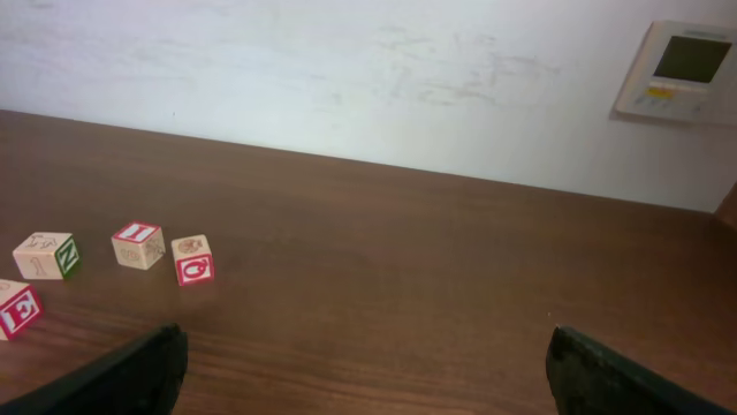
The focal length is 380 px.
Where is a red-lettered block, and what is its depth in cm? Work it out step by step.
Pixel: (21, 310)
Opposite edges: (21, 283), (21, 331)
Size in the image = 331 − 283 = 48 px
Actual size ≈ 3.6 cm
Distance from the camera = focal length × actual size / size in the image = 380 × 3.6 / 48 = 28.5 cm
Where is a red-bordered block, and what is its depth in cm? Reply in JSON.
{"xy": [196, 266], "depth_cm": 33.2}
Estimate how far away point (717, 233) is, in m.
0.560
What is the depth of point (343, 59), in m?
0.557
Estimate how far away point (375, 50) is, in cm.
54.8
